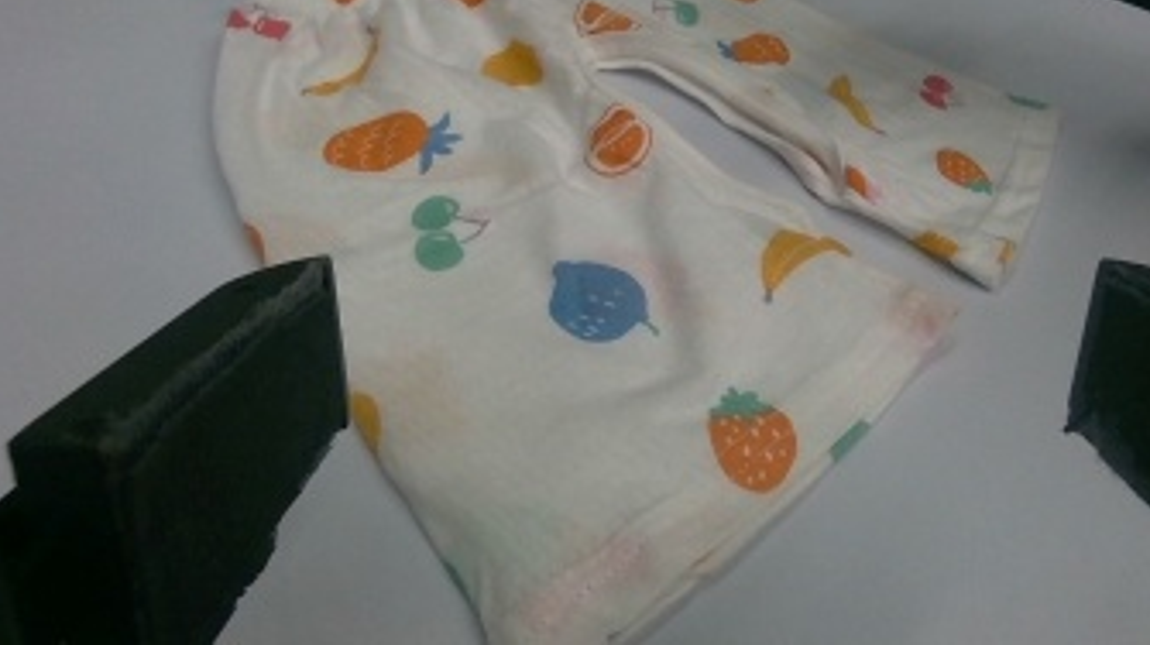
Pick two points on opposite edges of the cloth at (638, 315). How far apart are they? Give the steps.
Physical span ≈ 22.1 cm
Edge pixels: (219, 125), (872, 421)
Span in the image = sqrt((872 - 219)^2 + (421 - 125)^2) = 717 px
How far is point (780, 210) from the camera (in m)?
0.257
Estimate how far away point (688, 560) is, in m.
0.160
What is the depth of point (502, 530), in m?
0.159
